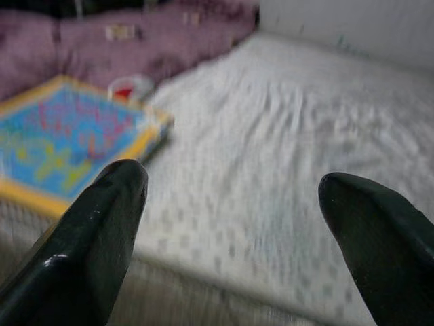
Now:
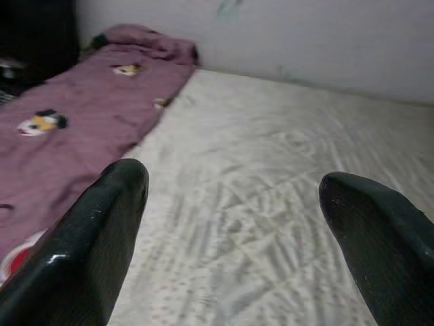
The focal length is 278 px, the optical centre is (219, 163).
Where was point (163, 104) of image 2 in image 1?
[232, 42]
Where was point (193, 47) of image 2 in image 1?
[257, 7]
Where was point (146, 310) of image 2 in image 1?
[255, 152]
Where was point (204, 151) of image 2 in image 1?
[280, 75]
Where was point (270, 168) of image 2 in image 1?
[350, 95]
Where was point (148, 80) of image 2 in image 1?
[216, 25]
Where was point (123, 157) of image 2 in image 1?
[202, 64]
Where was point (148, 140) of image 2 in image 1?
[223, 60]
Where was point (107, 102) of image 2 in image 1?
[180, 30]
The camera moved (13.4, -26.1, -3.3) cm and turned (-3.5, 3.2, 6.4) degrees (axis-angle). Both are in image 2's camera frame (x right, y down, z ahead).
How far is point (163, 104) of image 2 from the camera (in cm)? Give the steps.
Same point in image 1: (232, 42)
Lens distortion: small
Without the rotation = (232, 42) rotated by (3.5, -3.2, -6.4) degrees = (202, 21)
Shift in y = 21 - 104 = -83 px
Pixels from centre = 21 - 163 = -142 px
Depth = (focal length * move down - pixels from centre * move ahead) / shift = (278 * (-26.1) - (-142) * (-3.3)) / (-83) = (-7255.8 - 468.6) / (-83) = -7724.4 / (-83) = 93.1 cm
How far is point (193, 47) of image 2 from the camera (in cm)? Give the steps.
Same point in image 1: (257, 7)
Lens distortion: small
Without the rotation = (257, 7) rotated by (3.5, -3.2, -6.4) degrees = (223, -18)
Shift in y = -18 - 47 = -65 px
Pixels from centre = -18 - 163 = -181 px
Depth = (focal length * move down - pixels from centre * move ahead) / shift = (278 * (-26.1) - (-181) * (-3.3)) / (-65) = (-7255.8 - 597.3) / (-65) = -7853.1 / (-65) = 120.8 cm
